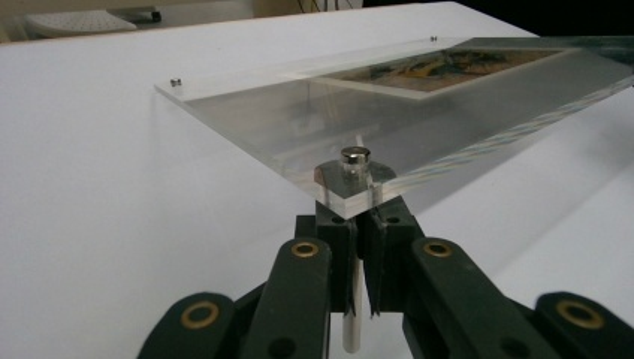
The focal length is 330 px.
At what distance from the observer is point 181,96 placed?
0.25 meters

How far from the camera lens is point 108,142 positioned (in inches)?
8.22

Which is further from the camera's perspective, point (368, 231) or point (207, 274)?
point (207, 274)

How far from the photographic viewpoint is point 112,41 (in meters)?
0.31

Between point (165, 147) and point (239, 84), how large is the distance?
98 mm

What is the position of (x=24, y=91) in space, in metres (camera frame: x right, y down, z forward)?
(-0.216, -0.065, 0.238)

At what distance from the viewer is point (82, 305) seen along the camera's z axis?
135 mm

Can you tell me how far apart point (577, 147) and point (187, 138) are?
0.31m

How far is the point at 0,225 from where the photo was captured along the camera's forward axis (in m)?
0.16

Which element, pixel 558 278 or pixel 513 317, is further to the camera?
pixel 558 278

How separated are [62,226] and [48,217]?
1.0 centimetres

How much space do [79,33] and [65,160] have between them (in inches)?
65.27

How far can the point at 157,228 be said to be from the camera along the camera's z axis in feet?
0.55

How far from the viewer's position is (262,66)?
1.014 feet

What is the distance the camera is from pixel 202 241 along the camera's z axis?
164 millimetres

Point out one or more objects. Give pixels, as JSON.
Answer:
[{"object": "white pin", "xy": [355, 331]}, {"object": "metal cap", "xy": [355, 157]}]

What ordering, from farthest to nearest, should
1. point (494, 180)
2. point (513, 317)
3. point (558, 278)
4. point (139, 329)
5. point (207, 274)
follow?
point (494, 180)
point (558, 278)
point (207, 274)
point (139, 329)
point (513, 317)

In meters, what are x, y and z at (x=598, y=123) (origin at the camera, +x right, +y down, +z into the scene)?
(0.269, -0.054, 0.307)
